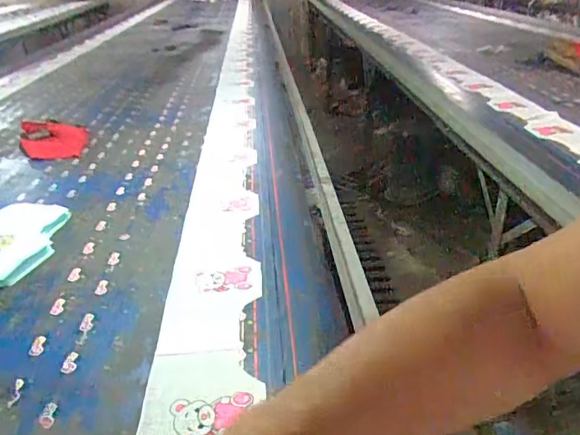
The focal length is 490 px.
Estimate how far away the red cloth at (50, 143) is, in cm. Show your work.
Opposite edges: (19, 139), (89, 139)
Actual size ≈ 18.3 cm
Apparent size = 89 − 19 = 70 px
Distance from the camera = focal length × actual size / apparent size = 490 × 18.3 / 70 = 128.1 cm
